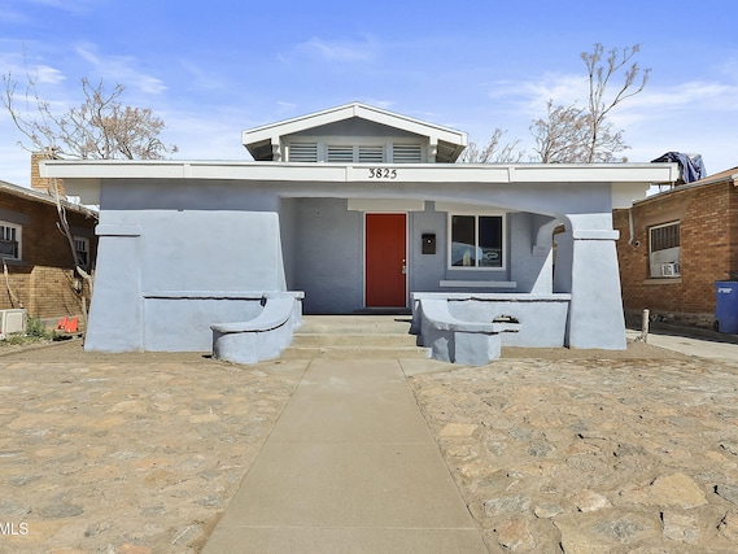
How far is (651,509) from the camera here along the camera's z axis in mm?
3041

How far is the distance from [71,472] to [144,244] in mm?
6315

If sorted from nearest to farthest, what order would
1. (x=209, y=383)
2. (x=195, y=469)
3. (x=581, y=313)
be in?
(x=195, y=469) < (x=209, y=383) < (x=581, y=313)

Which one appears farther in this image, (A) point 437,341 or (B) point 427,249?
(B) point 427,249

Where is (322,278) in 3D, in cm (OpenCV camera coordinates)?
(-118, 3, 1188)

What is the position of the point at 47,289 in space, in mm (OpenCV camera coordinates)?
(-9509, 380, 13631)

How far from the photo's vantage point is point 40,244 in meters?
13.7

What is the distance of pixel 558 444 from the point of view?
4.12m

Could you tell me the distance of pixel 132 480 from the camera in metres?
3.29

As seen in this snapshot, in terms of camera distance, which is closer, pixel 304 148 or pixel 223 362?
pixel 223 362

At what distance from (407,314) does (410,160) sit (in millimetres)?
4308

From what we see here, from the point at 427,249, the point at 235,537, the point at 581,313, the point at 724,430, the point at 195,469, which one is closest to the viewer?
the point at 235,537

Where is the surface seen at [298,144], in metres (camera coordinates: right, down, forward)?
(-1.88, -3.54, 12.57)

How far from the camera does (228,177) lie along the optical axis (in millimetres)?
8827

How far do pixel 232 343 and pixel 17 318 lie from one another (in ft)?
25.0

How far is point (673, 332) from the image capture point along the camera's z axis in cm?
1270

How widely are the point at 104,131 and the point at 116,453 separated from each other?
72.4ft

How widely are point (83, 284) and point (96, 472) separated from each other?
13.9 meters

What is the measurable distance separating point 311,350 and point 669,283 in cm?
1185

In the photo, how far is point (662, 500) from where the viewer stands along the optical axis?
3.16 meters

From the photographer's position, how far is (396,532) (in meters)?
2.73

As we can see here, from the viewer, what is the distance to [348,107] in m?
12.0

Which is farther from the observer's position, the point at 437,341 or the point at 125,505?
the point at 437,341
